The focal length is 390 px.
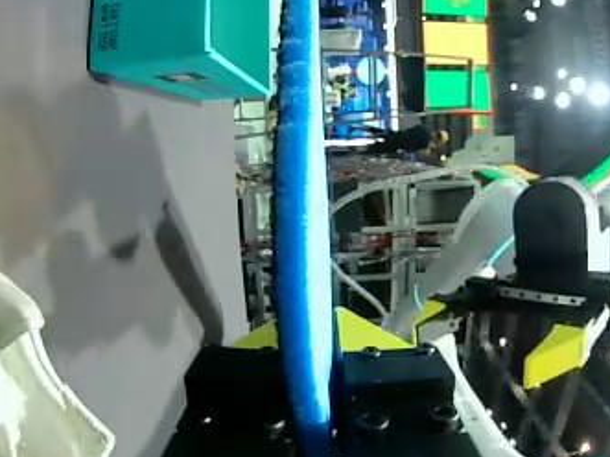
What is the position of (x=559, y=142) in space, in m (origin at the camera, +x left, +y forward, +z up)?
(-3.635, 4.637, 1.120)

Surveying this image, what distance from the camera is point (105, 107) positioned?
1.271 ft

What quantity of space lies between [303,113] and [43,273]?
13.23 inches

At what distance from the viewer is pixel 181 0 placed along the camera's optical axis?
12.44 inches

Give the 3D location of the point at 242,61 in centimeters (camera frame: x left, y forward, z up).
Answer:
(12.1, 67.0, 30.4)

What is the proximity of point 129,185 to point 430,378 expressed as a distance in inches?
18.27

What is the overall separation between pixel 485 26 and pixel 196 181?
6.559 metres

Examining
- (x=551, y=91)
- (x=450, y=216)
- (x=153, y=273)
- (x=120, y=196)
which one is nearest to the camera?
(x=120, y=196)

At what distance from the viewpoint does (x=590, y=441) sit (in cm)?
374.5

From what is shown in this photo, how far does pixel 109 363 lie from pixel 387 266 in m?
2.311

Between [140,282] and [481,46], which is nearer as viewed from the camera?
[140,282]

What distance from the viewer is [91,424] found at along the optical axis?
18.9 cm

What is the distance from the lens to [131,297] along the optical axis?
0.454 metres

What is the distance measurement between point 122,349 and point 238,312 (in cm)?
55.6

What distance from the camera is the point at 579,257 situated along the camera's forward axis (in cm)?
23.4

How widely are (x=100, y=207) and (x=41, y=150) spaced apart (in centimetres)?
11.4

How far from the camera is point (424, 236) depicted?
2.441 meters

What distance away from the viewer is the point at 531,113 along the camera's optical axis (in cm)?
519.9

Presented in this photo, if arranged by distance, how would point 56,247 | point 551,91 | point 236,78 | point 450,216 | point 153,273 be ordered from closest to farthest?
point 56,247 < point 236,78 < point 153,273 < point 450,216 < point 551,91

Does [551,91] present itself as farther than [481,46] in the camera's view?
No

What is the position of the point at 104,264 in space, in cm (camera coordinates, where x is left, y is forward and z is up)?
(22.5, 39.7, -4.7)

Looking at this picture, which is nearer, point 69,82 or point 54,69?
point 54,69

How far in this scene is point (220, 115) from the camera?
0.828 meters
